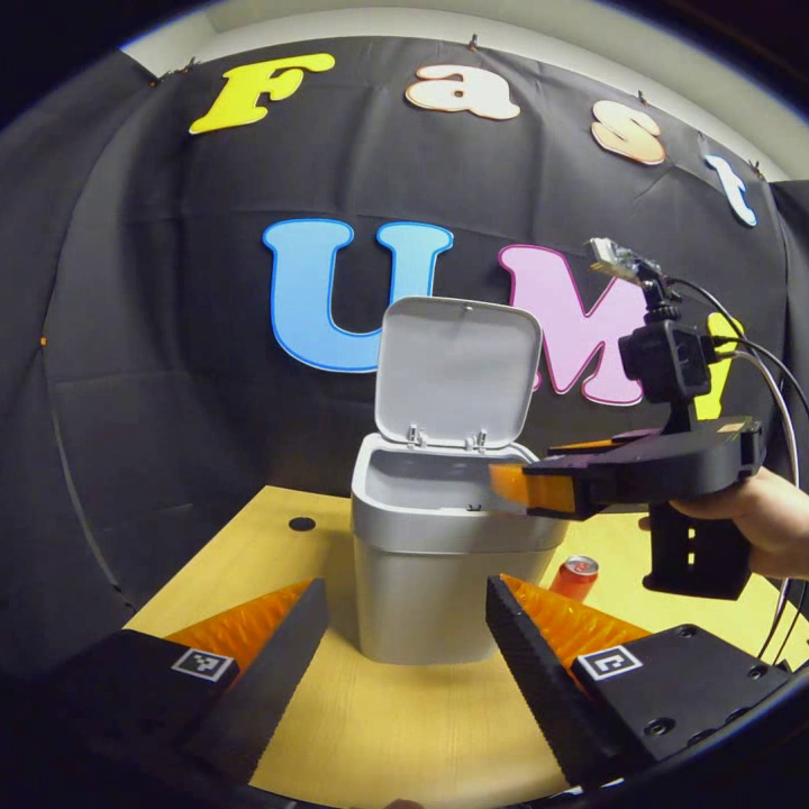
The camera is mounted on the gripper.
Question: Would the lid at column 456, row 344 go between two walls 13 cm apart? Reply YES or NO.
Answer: NO

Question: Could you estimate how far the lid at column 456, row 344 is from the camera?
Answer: 42.0 cm

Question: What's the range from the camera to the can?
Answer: 43.8 cm

